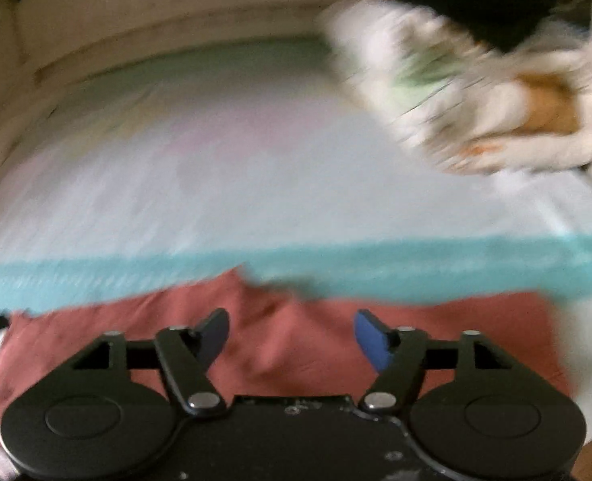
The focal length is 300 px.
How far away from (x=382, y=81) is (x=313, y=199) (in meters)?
0.264

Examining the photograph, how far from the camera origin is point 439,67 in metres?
0.333

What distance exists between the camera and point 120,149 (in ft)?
1.720

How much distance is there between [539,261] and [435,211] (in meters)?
0.163

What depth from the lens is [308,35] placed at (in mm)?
1007

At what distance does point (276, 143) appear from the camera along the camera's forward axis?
0.485m

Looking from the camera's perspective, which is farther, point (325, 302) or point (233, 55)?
point (233, 55)

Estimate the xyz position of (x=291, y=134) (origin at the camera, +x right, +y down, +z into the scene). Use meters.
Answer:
(-0.007, -0.185, 0.503)

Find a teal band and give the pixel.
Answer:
[407, 267]

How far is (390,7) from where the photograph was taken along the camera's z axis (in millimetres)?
346

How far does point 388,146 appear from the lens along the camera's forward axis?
0.465 meters

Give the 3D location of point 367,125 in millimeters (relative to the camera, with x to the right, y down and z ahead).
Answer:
(131, -210, 513)

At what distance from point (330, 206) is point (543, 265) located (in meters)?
0.299

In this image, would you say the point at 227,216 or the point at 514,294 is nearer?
the point at 514,294

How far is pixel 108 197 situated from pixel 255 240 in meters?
0.282

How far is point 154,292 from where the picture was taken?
300mm

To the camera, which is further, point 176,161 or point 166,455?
point 176,161

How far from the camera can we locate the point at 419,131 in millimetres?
373
